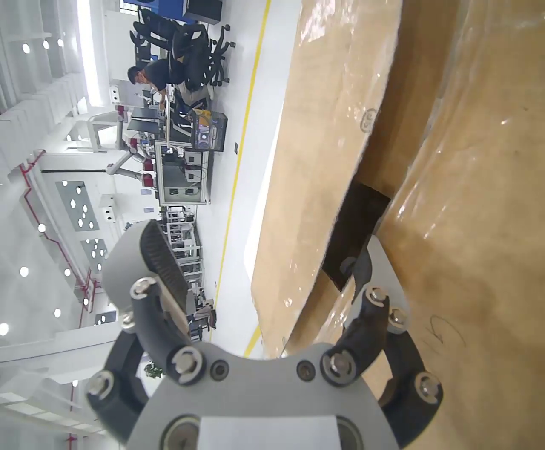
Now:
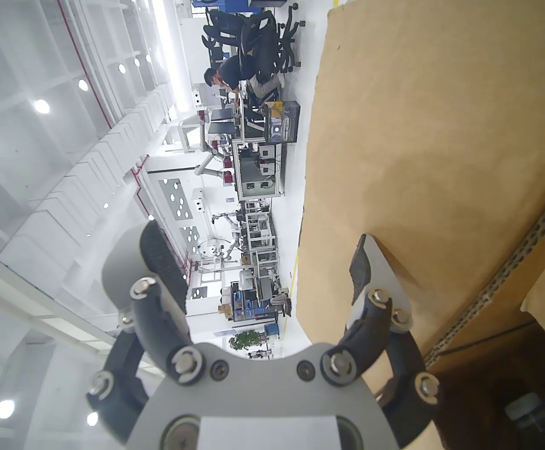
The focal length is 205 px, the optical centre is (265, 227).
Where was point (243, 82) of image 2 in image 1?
[171, 86]
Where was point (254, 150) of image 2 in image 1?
[180, 155]
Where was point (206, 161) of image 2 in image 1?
[122, 159]
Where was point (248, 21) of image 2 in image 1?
[181, 28]
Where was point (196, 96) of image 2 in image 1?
[113, 93]
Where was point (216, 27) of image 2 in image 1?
[147, 26]
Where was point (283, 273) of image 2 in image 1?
[208, 285]
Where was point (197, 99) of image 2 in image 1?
[115, 95]
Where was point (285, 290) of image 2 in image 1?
[210, 301]
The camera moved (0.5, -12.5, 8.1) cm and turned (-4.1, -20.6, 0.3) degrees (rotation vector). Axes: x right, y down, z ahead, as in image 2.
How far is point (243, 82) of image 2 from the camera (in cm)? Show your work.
Same point in image 1: (171, 86)
Lens distortion: too large to triangulate
Depth by eye ≈ 314.0 cm
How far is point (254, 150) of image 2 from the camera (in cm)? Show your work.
Same point in image 1: (180, 155)
Lens distortion: small
Corrected for the turn = (180, 155) rotated by (4.1, 20.6, -0.3) degrees = (257, 145)
Parallax in y = 145 - 150 = -5 px, too small to triangulate
Depth by eye ≈ 368.9 cm
